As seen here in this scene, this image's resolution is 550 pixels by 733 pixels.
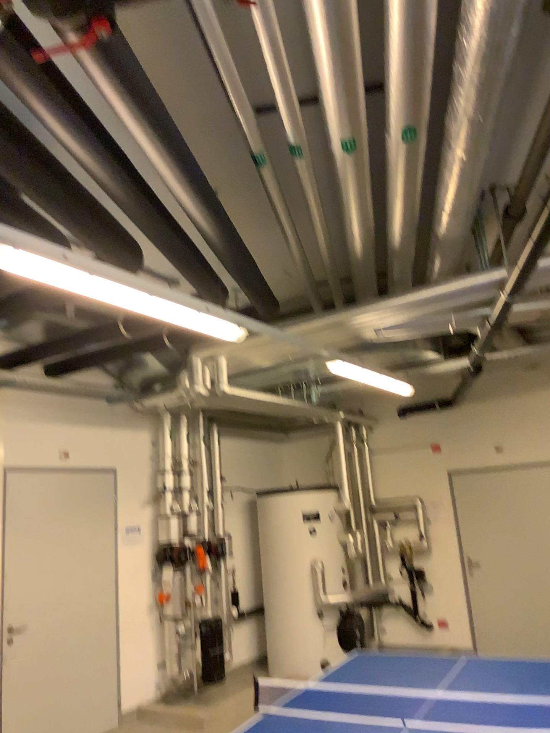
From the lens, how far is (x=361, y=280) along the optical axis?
4.44 meters

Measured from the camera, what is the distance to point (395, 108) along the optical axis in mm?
2520

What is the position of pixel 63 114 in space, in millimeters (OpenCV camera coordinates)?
(-679, -787, 1966)

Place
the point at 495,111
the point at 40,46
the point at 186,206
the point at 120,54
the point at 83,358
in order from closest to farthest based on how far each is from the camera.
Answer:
the point at 40,46 → the point at 120,54 → the point at 186,206 → the point at 495,111 → the point at 83,358

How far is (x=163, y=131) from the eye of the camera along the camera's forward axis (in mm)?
2008

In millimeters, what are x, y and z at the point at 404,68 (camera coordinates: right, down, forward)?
(497, -1108, 2330)

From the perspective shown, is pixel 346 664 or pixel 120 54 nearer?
pixel 120 54

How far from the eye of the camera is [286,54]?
2480 millimetres

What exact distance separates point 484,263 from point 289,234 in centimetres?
126

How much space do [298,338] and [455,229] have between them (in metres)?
1.64

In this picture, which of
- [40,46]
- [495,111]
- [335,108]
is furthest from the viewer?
[495,111]

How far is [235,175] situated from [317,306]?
1402 millimetres

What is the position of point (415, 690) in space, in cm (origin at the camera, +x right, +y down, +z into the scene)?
(72, 168, 309)

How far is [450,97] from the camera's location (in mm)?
2584

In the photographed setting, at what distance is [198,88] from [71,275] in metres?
1.01

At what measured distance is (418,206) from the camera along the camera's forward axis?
3639 millimetres

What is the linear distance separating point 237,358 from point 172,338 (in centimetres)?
63

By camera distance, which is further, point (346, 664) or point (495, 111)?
point (346, 664)

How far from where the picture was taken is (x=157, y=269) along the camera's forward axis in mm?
3047

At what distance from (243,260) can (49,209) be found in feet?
3.70

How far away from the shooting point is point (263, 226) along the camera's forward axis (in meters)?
4.04

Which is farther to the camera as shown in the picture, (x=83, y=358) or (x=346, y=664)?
(x=83, y=358)

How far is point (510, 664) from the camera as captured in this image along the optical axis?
3049mm
